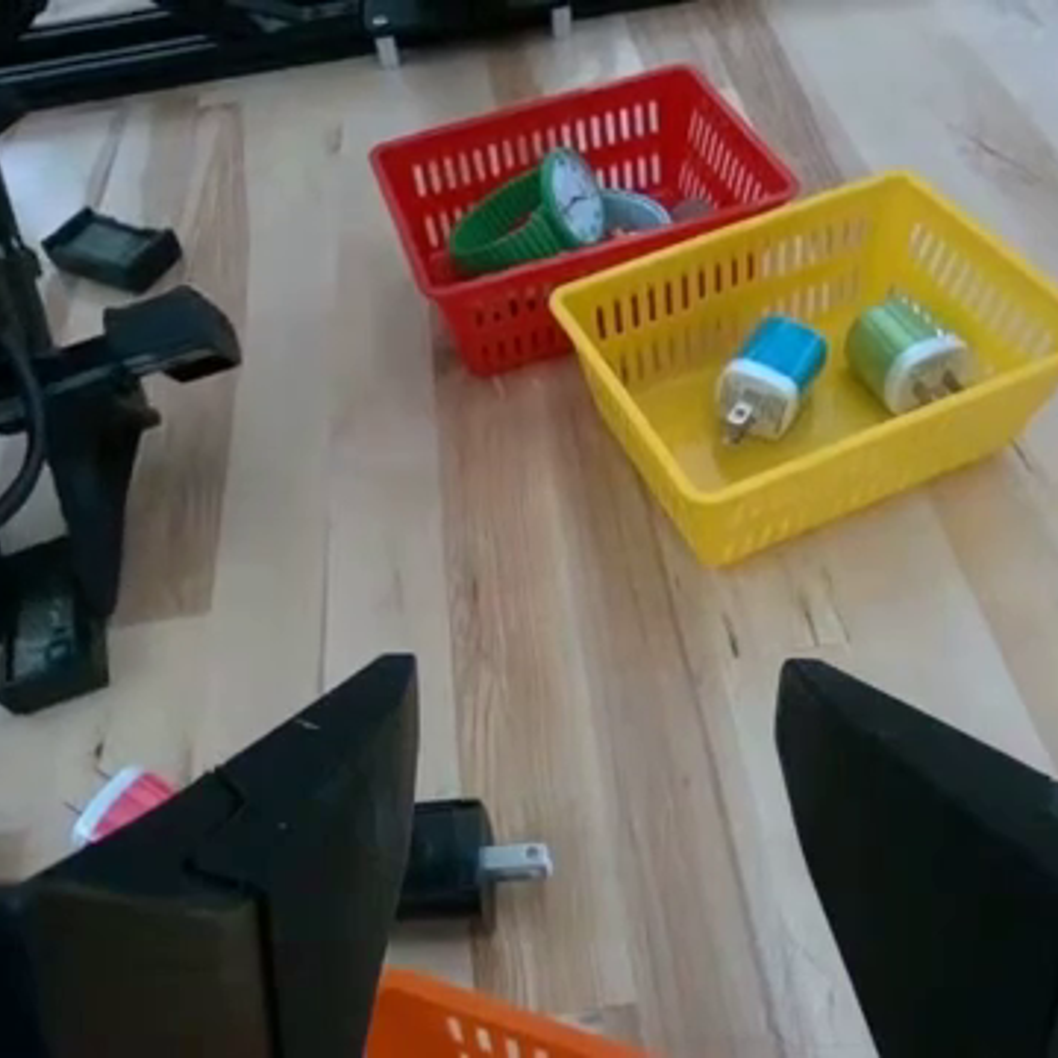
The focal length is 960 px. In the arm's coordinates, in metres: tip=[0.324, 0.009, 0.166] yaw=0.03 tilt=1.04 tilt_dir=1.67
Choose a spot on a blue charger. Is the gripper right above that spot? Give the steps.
Blue charger: pixel (771, 377)
Going straight down, the gripper lands at: (624, 1035)
Gap right in the image ~ 0.068 m
Gap up in the image ~ 0.204 m
Image right, in the arm's axes = (cos(yaw), sin(yaw)) = (cos(0.03), sin(0.03)) = (1.000, 0.030)
Image up, in the arm's axes = (-sin(yaw), cos(yaw)) = (-0.030, 1.000)
Move = gap right * image right + gap up * image up = 0.068 * (1.000, 0.030) + 0.204 * (-0.030, 1.000) = (0.062, 0.206) m
Target = tip + move = (0.324, 0.009) + (0.062, 0.206) = (0.386, 0.215) m
Distance to move = sqrt(0.062**2 + 0.206**2) = 0.215 m
Lined up (within 0.02 m)? 0.215 >= 0.02, so no
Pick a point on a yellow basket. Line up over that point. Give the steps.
Yellow basket: pixel (686, 501)
Going straight down, the gripper lands at: (624, 1035)
Gap right in the image ~ 0.029 m
Gap up in the image ~ 0.137 m
Image right, in the arm's axes = (cos(yaw), sin(yaw)) = (cos(0.03), sin(0.03)) = (1.000, 0.030)
Image up, in the arm's axes = (-sin(yaw), cos(yaw)) = (-0.030, 1.000)
Move = gap right * image right + gap up * image up = 0.029 * (1.000, 0.030) + 0.137 * (-0.030, 1.000) = (0.025, 0.138) m
Target = tip + move = (0.324, 0.009) + (0.025, 0.138) = (0.349, 0.147) m
Distance to move = sqrt(0.025**2 + 0.138**2) = 0.140 m
Lined up already (within 0.02 m)? 0.140 >= 0.02, so no
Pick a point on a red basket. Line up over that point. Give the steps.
Red basket: pixel (454, 183)
Going straight down, the gripper lands at: (624, 1035)
Gap right in the image ~ -0.052 m
Gap up in the image ~ 0.343 m
Image right, in the arm's axes = (cos(yaw), sin(yaw)) = (cos(0.03), sin(0.03)) = (1.000, 0.030)
Image up, in the arm's axes = (-sin(yaw), cos(yaw)) = (-0.030, 1.000)
Move = gap right * image right + gap up * image up = -0.052 * (1.000, 0.030) + 0.343 * (-0.030, 1.000) = (-0.062, 0.341) m
Target = tip + move = (0.324, 0.009) + (-0.062, 0.341) = (0.262, 0.350) m
Distance to move = sqrt((-0.062)**2 + 0.341**2) = 0.347 m
Lined up already (within 0.02 m)? 0.347 >= 0.02, so no
